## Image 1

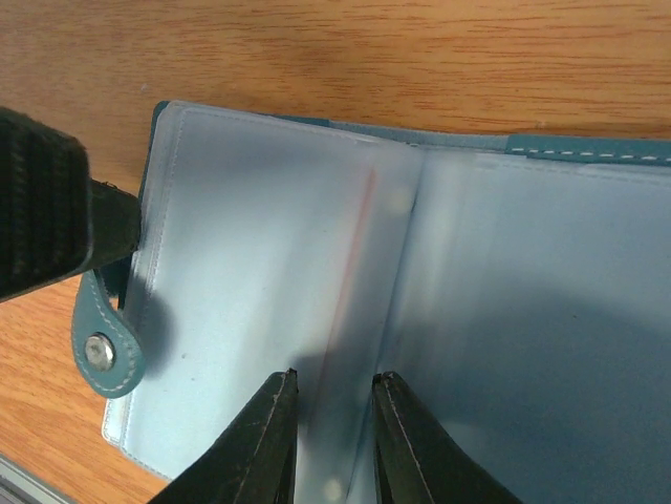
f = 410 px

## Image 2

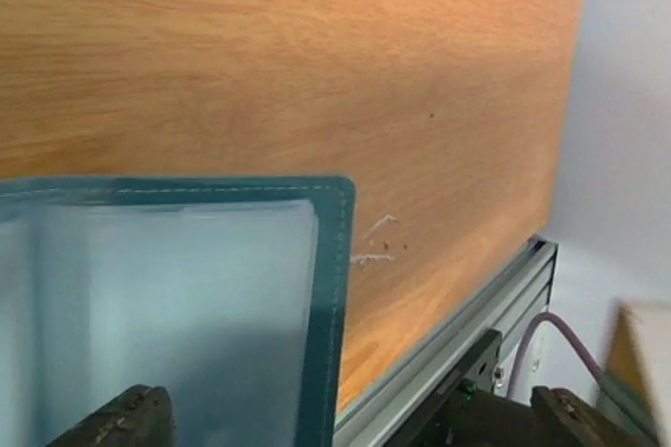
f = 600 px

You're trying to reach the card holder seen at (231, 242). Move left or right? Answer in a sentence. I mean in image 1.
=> Relative to the gripper, the card holder seen at (231, 242) is on the left.
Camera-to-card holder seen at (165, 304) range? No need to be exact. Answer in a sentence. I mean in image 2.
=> The distance from the camera to the card holder seen at (165, 304) is 6 inches.
